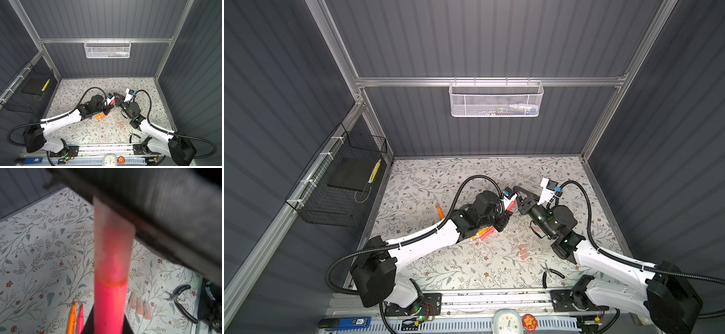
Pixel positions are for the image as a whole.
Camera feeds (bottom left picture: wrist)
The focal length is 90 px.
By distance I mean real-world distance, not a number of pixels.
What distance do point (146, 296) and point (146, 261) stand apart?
113 millimetres

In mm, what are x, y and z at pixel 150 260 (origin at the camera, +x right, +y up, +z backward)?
(144, -31, -347)

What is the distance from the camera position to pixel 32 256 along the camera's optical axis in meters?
0.295

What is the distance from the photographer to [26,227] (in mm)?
344

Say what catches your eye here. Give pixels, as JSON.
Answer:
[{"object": "pale cap", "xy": [112, 248]}]

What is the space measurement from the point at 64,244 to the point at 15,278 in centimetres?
16.5

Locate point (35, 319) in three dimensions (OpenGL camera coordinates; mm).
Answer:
(-189, -160, -223)

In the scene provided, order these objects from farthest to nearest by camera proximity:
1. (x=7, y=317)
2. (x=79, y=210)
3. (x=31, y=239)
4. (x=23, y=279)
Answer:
(x=79, y=210) → (x=31, y=239) → (x=23, y=279) → (x=7, y=317)

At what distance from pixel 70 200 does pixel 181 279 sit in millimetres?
554

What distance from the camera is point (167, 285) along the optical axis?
12.22 inches

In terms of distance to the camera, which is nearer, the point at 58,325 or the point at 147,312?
the point at 58,325

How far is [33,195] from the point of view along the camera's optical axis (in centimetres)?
42.4

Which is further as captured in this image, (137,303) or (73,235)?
(73,235)

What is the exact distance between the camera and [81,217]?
403 mm

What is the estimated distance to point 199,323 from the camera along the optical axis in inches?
10.68

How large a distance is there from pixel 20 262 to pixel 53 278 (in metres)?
0.123

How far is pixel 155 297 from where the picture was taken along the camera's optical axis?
287mm

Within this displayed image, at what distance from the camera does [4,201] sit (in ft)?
1.163
